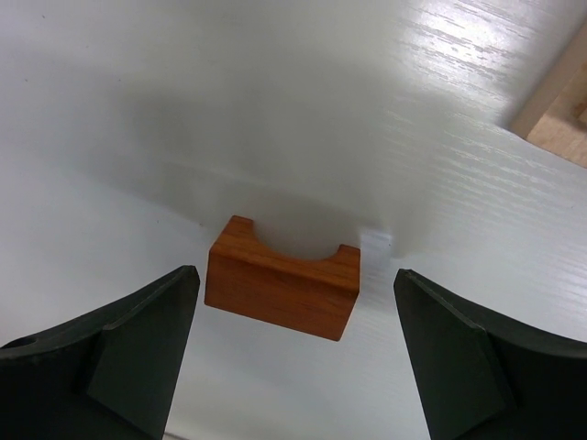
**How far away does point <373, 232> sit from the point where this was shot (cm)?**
15.6 centimetres, roughly.

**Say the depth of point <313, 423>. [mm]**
231 millimetres or so.

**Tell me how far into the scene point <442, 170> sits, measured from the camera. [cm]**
That's 13.8 centimetres.

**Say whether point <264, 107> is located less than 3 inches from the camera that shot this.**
no

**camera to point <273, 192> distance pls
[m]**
Point <273, 192> sits about 0.154 metres away.

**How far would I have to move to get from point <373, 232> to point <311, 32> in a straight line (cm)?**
Close to 8.2 centimetres.

